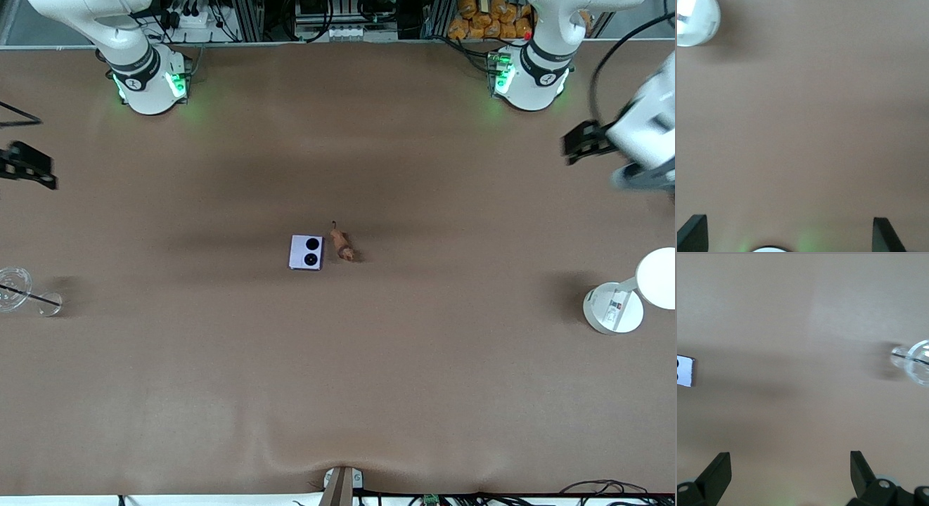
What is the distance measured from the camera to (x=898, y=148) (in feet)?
1.944

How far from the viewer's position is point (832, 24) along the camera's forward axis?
0.519 m

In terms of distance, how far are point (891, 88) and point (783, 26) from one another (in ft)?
0.791

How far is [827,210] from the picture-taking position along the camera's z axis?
0.661 m

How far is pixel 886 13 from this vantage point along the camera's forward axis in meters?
0.504

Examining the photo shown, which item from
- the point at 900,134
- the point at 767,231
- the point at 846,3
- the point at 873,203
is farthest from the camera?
the point at 767,231

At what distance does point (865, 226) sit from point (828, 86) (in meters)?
0.351

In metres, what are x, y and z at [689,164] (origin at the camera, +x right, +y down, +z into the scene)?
(-0.261, 0.088, 0.649)

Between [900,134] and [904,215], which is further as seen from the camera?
[904,215]

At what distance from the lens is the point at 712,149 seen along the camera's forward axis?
63.0cm

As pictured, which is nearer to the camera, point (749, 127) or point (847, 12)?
point (847, 12)

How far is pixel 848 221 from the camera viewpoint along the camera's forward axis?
26.28 inches

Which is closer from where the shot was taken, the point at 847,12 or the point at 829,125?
the point at 847,12

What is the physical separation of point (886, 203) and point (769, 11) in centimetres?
48.1

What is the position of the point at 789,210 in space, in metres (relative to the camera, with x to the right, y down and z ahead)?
(-0.034, 0.202, 0.670)

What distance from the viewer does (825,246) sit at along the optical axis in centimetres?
69.9

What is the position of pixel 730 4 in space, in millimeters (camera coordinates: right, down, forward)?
(-134, -225, 522)

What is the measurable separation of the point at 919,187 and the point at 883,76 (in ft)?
0.878

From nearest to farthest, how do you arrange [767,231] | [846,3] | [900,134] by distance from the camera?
1. [846,3]
2. [900,134]
3. [767,231]

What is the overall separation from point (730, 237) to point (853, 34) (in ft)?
1.862

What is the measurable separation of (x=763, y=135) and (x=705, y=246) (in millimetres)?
460

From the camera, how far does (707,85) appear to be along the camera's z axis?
581 millimetres

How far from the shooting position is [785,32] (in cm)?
53.1
